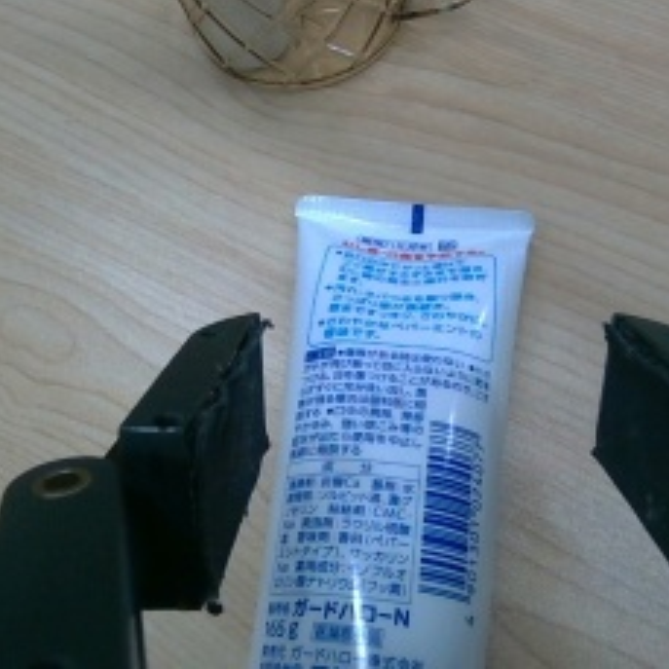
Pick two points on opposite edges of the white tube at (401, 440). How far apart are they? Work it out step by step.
Actual span ~ 4.4 cm
Edges: (288, 429), (500, 451)
Span in the image = sqrt((500 - 288)**2 + (451 - 429)**2) = 213 px
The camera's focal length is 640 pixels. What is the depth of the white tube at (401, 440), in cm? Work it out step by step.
Depth = focal length * actual span / span in the image = 640 * 4.4 / 213 = 13.2 cm
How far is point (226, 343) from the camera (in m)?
0.087
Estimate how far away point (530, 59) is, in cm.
19.7
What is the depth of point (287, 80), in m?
0.193
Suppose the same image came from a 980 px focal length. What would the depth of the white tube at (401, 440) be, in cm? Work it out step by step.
Depth = focal length * actual span / span in the image = 980 * 4.4 / 213 = 20.2 cm
